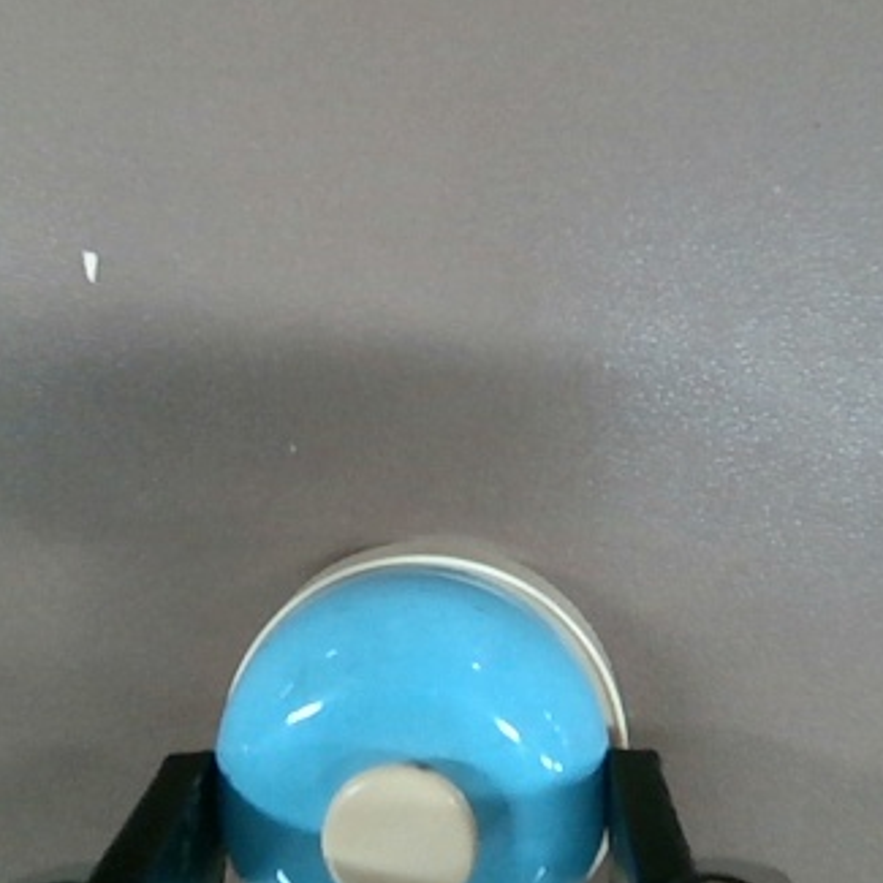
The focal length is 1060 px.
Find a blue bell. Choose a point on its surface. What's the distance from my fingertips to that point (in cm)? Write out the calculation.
Where the fingertips would meet: pixel (409, 799), depth ≈ 16.4 cm
Blue bell: pixel (406, 811), depth ≈ 12.8 cm
Ahead = object depth − fingertip depth = 12.8 − 16.4 = -3.6 cm
Right of the fingertips ≈ 0.2 cm
Down from the fingertips ≈ -1.2 cm
Distance = √(ahead² + right² + down²) = √((-3.6)² + 0.2² + (-1.2)²) = 3.8 cm
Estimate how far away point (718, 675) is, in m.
0.17
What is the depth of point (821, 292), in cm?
16.8
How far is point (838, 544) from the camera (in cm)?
16.9
